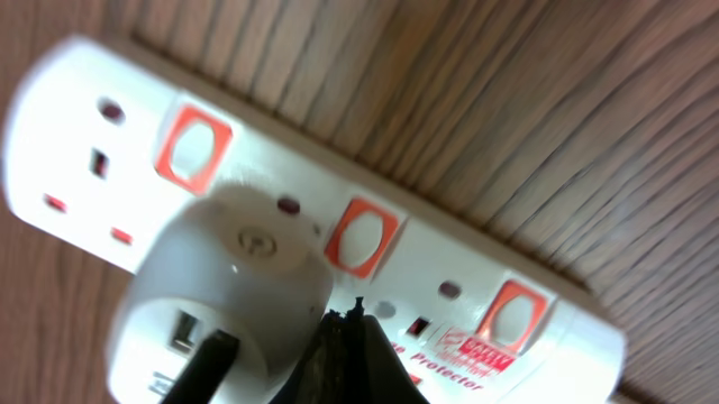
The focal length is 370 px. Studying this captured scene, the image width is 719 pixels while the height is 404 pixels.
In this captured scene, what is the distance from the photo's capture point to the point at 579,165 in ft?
0.38

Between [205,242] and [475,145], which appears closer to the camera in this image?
[205,242]

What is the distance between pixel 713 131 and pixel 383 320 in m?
0.11

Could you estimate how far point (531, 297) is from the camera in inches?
4.42

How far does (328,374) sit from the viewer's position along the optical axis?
63 mm

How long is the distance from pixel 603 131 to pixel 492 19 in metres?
0.05

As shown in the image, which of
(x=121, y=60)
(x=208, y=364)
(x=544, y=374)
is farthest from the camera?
(x=544, y=374)

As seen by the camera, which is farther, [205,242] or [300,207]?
[300,207]

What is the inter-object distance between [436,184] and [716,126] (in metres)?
0.08

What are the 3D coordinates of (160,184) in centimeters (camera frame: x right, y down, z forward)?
(-5.6, -0.5, 10.4)

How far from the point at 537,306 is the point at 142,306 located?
109mm

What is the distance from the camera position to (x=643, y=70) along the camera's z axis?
102 millimetres

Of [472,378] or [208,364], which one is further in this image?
[472,378]

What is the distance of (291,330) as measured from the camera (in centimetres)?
8.3

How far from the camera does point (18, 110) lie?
0.10 metres

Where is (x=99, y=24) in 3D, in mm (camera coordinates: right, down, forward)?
(-80, -55, 113)

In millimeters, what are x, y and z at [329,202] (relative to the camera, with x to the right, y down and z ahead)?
(-8, 1, 106)

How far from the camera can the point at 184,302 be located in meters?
0.08

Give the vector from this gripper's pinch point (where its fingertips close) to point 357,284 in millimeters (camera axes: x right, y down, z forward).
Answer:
(1, -9, 17)

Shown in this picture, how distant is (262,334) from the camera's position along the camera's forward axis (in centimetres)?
8.0

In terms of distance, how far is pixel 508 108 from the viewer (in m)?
0.11

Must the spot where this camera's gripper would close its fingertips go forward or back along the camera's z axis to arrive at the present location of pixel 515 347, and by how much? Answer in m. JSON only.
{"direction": "forward", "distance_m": 0.020}

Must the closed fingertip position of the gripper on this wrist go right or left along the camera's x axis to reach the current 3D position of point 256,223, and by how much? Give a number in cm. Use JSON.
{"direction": "left", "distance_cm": 2.4}

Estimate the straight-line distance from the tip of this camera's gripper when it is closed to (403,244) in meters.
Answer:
0.03

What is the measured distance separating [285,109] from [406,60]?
4.1 centimetres

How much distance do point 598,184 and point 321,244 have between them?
90mm

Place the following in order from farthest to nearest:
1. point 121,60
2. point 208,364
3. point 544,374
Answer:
point 544,374 → point 121,60 → point 208,364
